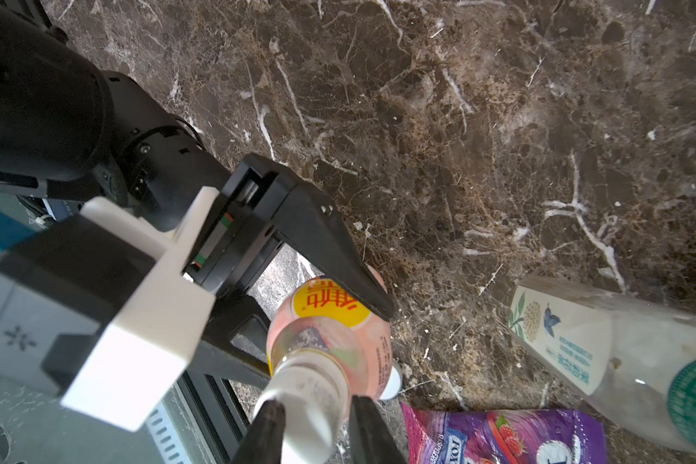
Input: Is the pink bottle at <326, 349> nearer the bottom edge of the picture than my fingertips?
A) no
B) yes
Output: A) no
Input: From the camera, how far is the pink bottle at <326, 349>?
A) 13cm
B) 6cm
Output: A) 13cm
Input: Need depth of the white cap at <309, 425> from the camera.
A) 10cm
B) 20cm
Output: A) 10cm
